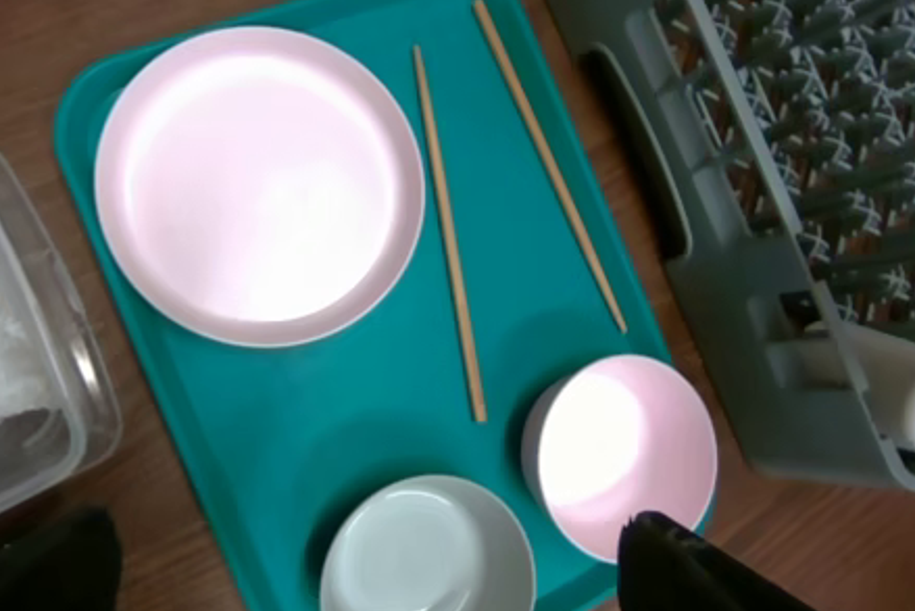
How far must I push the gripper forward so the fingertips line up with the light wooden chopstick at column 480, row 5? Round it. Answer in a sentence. Counting only the direction the gripper points, the light wooden chopstick at column 480, row 5 is ahead of the jaw tips by 0.42 meters.
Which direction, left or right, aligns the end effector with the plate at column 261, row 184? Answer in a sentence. In the photo, the plate at column 261, row 184 is found to the left of the gripper.
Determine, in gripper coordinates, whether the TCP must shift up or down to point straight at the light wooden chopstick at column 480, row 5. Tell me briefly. Move up.
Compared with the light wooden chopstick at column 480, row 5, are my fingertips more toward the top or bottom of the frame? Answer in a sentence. The fingertips are closer to the bottom edge than the light wooden chopstick at column 480, row 5.
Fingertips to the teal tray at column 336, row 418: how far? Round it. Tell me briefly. The teal tray sits 0.31 meters from the gripper's fingertips.
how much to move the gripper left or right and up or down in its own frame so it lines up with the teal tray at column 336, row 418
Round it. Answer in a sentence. Move the gripper 0.02 meters to the left and 0.17 meters down.
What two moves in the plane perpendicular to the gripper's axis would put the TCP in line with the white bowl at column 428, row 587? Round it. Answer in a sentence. In the plane perpendicular to the gripper's axis, the tool must move to align with the white bowl at column 428, row 587 by 0.03 meters to the right and 0.26 meters down.
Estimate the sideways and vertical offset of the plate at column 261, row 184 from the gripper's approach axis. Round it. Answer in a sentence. It's 0.07 meters to the left and 0.04 meters down in the gripper's frame.
